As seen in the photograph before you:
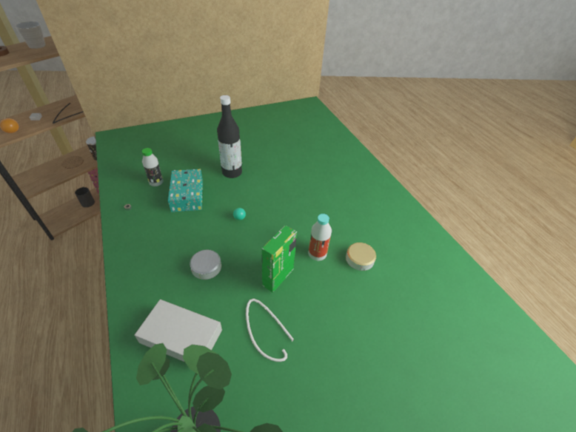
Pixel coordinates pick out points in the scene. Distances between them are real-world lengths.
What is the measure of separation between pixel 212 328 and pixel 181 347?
0.08m

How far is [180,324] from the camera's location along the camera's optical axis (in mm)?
822

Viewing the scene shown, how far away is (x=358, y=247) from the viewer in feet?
3.36

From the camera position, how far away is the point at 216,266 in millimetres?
955

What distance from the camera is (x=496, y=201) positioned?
2.17 m

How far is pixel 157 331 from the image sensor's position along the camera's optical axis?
31.76 inches

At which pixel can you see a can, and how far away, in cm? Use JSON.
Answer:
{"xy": [205, 264], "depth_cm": 95.7}

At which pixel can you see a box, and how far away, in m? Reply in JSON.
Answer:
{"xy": [177, 329], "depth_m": 0.813}

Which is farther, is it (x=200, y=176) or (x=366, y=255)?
(x=200, y=176)

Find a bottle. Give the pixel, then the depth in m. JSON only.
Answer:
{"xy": [152, 168], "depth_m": 1.168}

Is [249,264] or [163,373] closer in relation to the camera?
[163,373]

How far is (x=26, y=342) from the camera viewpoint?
4.691 feet

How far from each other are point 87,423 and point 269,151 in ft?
4.01

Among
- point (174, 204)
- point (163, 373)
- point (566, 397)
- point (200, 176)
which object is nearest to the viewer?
point (163, 373)

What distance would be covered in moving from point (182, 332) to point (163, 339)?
4.4 cm

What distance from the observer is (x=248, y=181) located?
1.26m

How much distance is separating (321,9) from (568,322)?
183.1 centimetres

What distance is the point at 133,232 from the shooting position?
3.513ft

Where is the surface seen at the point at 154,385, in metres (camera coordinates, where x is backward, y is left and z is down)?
(-0.767, 0.300, 0.381)

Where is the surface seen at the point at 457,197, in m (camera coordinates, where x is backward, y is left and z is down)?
(-2.182, -1.088, -0.116)
